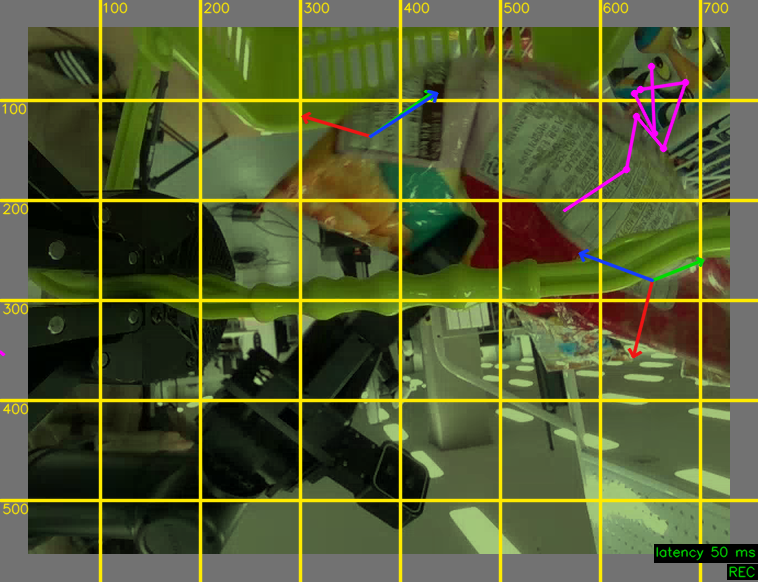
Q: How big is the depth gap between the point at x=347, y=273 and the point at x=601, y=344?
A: Approx. 2.354 m
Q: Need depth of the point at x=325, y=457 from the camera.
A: Approx. 0.315 m
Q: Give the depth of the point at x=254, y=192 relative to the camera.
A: Approx. 2.595 m
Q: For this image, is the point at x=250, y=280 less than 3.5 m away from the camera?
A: No
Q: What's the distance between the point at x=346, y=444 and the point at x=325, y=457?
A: Approx. 0.023 m
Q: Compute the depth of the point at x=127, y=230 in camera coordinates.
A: Approx. 0.146 m
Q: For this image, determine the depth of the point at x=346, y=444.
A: Approx. 0.334 m
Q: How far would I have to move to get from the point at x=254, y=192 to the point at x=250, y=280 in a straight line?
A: Approx. 2.405 m
